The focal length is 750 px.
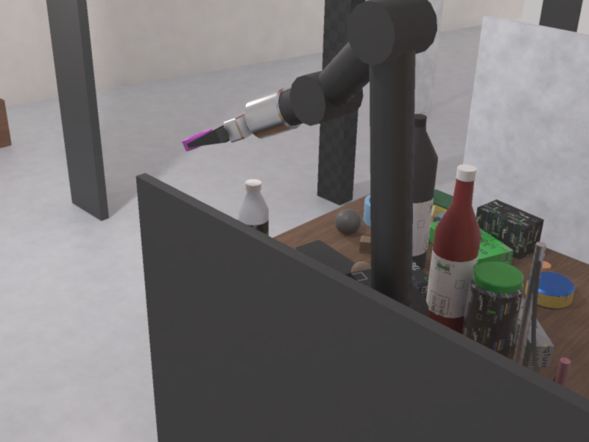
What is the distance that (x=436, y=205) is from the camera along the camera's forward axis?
167.9 cm

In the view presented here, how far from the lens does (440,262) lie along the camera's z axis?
1.235 meters

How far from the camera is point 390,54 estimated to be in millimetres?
873

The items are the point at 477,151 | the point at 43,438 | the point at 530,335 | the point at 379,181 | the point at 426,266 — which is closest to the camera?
the point at 379,181

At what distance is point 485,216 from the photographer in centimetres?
156.9

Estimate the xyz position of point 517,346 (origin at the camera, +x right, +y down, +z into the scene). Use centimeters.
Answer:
(32.7, 18.4, 109.3)

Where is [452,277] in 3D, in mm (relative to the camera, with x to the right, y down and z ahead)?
(262, 93, 1235)

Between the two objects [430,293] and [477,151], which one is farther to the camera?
[477,151]

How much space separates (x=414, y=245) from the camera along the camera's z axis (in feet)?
4.740

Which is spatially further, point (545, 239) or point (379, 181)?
point (545, 239)

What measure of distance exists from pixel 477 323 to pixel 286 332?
0.321 meters

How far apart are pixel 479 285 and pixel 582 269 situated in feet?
1.407

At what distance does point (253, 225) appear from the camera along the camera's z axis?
4.607 feet

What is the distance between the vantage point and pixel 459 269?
1227 mm

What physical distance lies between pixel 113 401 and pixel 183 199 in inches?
40.88

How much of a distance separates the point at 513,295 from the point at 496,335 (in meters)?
0.076

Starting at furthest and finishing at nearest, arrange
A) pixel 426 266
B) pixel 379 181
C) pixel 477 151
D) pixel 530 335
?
pixel 477 151 → pixel 426 266 → pixel 530 335 → pixel 379 181

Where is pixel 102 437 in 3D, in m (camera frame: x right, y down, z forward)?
(-0.495, 0.559, 1.922)

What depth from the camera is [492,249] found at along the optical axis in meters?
1.495

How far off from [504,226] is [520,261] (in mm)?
79

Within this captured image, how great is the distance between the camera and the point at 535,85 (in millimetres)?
1870

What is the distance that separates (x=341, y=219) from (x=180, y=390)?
0.484 metres
